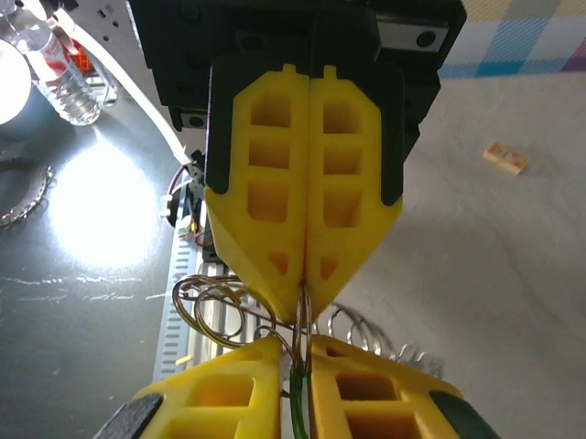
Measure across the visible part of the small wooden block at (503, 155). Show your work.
Actual span ≈ 6.0 cm
Edges: (488, 148), (524, 166)
Span in the image = sqrt((524 - 488)^2 + (166 - 148)^2) = 40 px
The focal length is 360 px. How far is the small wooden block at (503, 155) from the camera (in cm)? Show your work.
Distance from the camera = focal length * actual span / span in the image = 360 * 6.0 / 40 = 54.0 cm
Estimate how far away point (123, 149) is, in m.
0.640
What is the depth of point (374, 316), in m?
0.478
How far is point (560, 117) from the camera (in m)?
0.623
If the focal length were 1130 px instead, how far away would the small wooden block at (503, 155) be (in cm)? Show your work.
Distance from the camera = focal length * actual span / span in the image = 1130 * 6.0 / 40 = 169.5 cm
